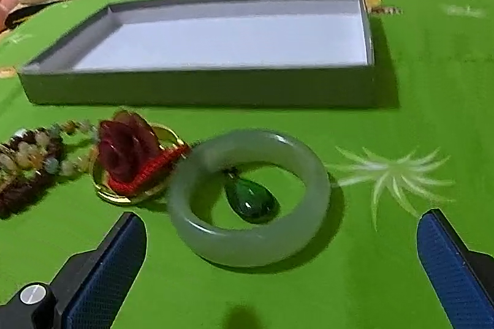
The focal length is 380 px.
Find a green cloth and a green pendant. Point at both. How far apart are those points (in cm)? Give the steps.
Green cloth: at (464, 111), depth: about 23.0 cm
Green pendant: at (252, 200), depth: about 17.8 cm
Difference in the image plane: about 14.1 cm
Depth difference = 23.0 - 17.8 = 5.2 cm
Distance = sqrt(difference in the image plane^2 + depth difference^2) = sqrt(14.1^2 + 5.2^2) = 15.0 cm
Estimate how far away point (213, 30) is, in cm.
36.5
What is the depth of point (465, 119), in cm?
22.3
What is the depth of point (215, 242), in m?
0.149
